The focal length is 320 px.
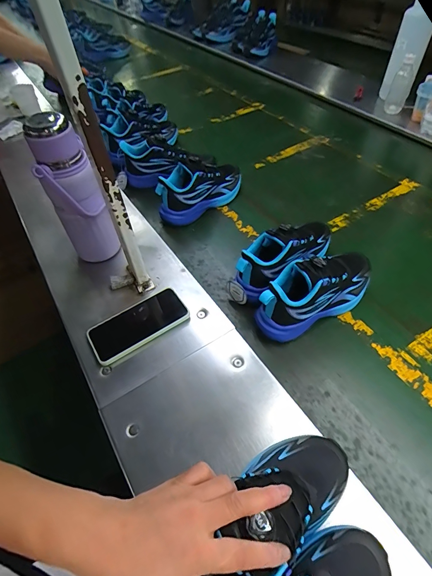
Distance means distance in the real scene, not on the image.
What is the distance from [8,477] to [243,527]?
202mm

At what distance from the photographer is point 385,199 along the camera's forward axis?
763 millimetres

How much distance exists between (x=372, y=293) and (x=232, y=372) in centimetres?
30.1

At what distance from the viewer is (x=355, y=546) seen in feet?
1.023

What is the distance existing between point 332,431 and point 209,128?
0.957 meters

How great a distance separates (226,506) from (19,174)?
94.8cm

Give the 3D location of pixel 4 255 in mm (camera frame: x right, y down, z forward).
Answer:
(-629, -97, 961)

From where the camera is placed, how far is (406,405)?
1.520 ft

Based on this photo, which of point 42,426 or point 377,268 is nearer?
point 377,268

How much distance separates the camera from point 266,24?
1.382 m

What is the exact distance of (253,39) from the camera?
1.473 meters

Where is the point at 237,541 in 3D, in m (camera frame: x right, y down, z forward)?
(0.017, 0.203, 0.259)

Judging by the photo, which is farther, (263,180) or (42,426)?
(42,426)

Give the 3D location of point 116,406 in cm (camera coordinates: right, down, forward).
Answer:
(-14.3, 17.0, 46.4)

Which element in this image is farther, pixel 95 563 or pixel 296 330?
pixel 296 330

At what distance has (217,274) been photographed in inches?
25.23

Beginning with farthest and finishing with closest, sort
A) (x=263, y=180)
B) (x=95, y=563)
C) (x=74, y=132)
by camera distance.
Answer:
1. (x=263, y=180)
2. (x=74, y=132)
3. (x=95, y=563)

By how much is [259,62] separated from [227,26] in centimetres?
26.0

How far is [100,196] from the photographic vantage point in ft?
1.812

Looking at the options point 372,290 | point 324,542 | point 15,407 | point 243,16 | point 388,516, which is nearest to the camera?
point 324,542

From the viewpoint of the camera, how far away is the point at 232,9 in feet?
4.850

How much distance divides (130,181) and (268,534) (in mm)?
774

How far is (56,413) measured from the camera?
4.513 feet
